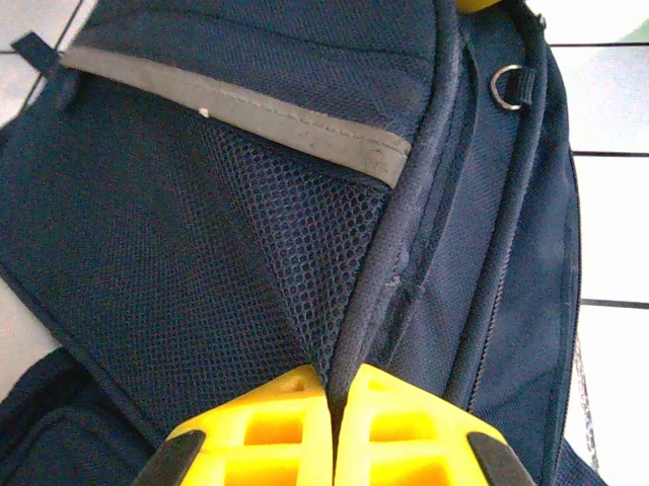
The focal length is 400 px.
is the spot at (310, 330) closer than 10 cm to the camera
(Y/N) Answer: Y
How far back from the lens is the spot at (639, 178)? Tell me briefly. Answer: I'd estimate 24.4 cm.
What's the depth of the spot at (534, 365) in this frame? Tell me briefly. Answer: About 18.0 cm.
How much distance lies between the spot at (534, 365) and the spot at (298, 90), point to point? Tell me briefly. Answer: Straight line: 15.6 cm.
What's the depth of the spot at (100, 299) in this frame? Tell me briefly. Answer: Roughly 17.6 cm.
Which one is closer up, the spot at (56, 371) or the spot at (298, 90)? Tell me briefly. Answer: the spot at (298, 90)
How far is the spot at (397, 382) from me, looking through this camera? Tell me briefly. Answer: That's 8.4 cm.
